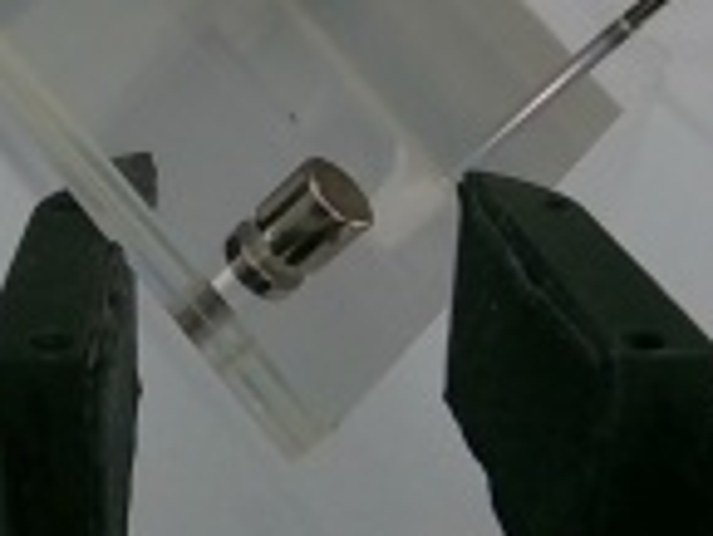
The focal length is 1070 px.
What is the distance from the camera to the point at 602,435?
78 millimetres

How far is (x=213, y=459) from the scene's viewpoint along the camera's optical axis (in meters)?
0.173

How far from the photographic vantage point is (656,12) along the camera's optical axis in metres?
0.313

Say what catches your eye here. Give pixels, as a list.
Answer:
- small metal stud (297, 223)

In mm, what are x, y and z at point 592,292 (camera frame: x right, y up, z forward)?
(17, -2, 84)

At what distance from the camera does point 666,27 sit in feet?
1.019

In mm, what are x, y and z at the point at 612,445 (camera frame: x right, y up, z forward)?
(17, -12, 78)

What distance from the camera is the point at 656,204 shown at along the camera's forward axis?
265 millimetres

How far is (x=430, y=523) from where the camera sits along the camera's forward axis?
7.43 inches

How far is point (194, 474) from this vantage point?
17.0cm

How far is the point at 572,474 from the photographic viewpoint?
8.2 centimetres
